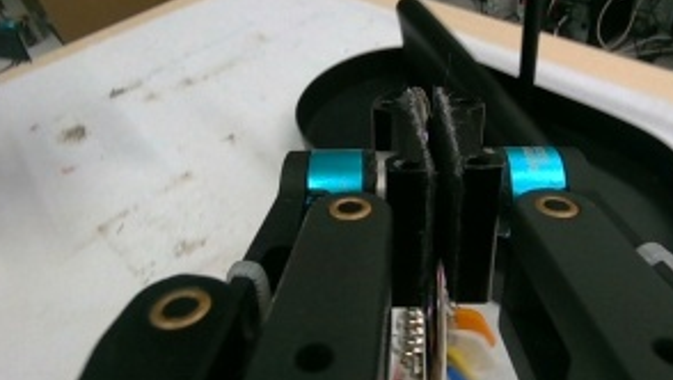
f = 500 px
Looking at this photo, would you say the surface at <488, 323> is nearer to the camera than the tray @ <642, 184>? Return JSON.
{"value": true}
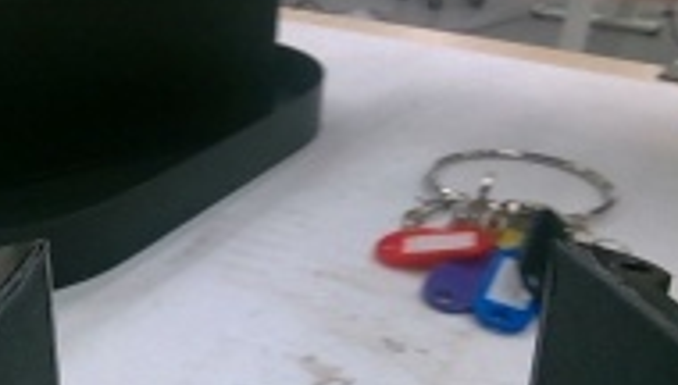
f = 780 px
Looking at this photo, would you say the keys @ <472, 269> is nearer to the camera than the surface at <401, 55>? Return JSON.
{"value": true}
